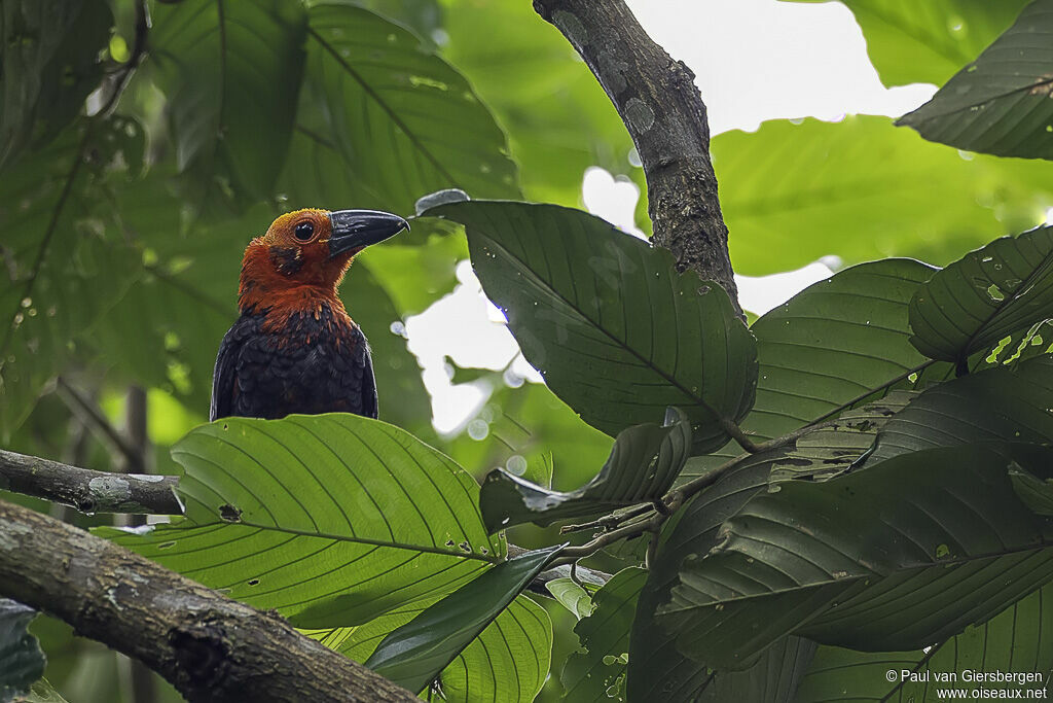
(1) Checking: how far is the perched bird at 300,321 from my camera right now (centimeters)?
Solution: Around 71.2 centimetres
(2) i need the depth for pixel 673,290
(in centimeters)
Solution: Around 43.7 centimetres
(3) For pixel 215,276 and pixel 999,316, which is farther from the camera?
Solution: Pixel 215,276
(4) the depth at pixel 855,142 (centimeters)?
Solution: Around 71.8 centimetres
